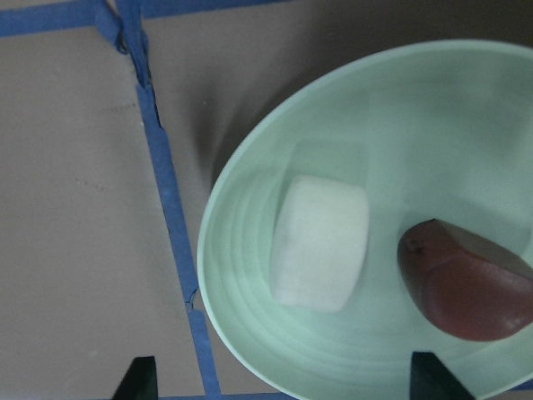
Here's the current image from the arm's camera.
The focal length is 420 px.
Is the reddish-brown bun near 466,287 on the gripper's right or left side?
My answer: right.

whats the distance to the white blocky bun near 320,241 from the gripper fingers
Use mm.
Something like 51 mm.

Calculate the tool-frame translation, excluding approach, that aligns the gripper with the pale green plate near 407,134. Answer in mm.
Go 56 mm right and 90 mm up.

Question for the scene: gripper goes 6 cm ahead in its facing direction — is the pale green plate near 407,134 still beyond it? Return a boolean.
False

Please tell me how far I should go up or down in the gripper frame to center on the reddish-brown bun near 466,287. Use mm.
Shift 27 mm up.

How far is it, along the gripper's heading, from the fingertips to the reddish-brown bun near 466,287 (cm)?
Something like 1.5 cm.

